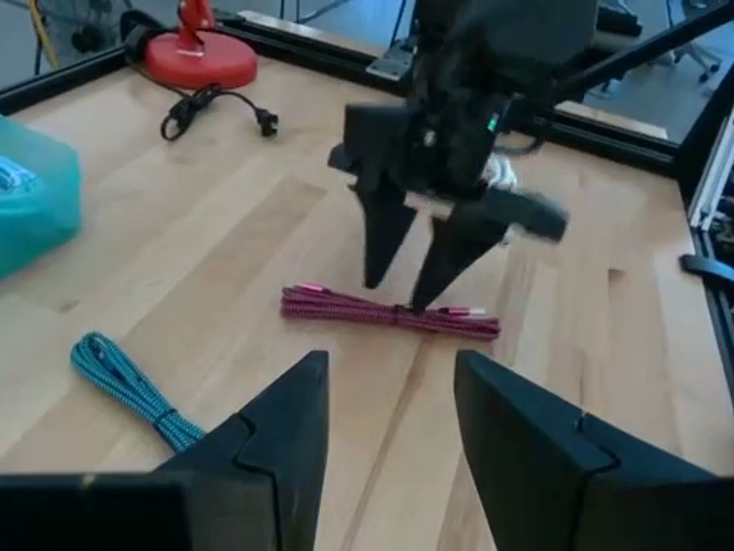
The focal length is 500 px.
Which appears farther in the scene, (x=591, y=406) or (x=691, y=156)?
(x=691, y=156)

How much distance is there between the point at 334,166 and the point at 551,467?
0.34 meters

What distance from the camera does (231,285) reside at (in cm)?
38.4

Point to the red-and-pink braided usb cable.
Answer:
(389,312)

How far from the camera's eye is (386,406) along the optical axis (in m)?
0.33

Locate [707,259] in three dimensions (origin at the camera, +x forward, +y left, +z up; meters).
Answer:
(0.521, -0.349, 0.016)

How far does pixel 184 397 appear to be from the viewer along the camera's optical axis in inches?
12.02

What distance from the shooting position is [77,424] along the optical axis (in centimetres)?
27.9

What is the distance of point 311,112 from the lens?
635 mm

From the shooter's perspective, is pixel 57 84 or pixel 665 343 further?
pixel 57 84

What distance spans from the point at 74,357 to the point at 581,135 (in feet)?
2.14

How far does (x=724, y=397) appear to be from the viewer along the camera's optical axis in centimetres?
38.7

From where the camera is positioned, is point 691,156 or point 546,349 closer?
point 546,349

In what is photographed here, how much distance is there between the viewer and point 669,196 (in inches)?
24.57

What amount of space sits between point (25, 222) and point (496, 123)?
13.13 inches

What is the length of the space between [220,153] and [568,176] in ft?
1.36

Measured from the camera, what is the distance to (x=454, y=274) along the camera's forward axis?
13.73 inches

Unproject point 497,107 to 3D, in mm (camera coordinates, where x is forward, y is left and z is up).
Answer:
(301, -78, 100)
